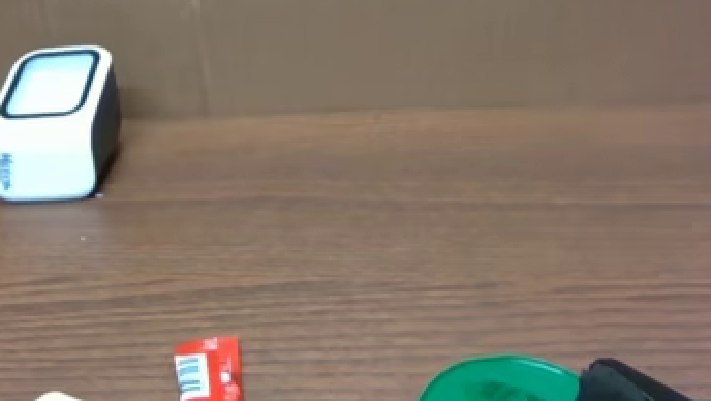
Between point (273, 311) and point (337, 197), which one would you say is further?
point (337, 197)

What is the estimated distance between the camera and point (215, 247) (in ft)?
1.457

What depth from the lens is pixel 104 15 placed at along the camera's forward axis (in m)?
0.593

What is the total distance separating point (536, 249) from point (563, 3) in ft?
0.822

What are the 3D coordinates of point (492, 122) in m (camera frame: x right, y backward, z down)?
(0.115, -0.591, -0.067)

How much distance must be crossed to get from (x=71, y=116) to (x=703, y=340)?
427 millimetres

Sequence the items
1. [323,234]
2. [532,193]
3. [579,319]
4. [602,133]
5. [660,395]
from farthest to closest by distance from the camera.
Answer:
[602,133]
[532,193]
[323,234]
[579,319]
[660,395]

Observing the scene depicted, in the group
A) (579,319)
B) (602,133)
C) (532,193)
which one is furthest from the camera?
(602,133)

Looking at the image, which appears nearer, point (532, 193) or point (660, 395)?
point (660, 395)

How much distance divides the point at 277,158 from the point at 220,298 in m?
0.182

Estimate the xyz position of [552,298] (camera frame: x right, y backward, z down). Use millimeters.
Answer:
(106, -393, 53)

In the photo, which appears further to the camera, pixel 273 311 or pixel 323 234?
pixel 323 234

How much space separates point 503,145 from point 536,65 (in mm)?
98

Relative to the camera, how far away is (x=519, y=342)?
363 mm

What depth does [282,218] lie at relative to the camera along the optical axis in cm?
47.3

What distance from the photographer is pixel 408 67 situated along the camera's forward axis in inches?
24.00

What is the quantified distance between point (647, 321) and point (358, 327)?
148mm

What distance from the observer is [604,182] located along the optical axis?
19.62 inches

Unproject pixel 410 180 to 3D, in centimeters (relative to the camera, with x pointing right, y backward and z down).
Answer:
(3.9, -51.0, -1.5)

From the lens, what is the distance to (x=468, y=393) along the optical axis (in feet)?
0.738

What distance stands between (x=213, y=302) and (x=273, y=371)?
0.067 metres

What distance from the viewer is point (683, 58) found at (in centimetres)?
59.8

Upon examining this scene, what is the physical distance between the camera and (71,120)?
48.4 centimetres
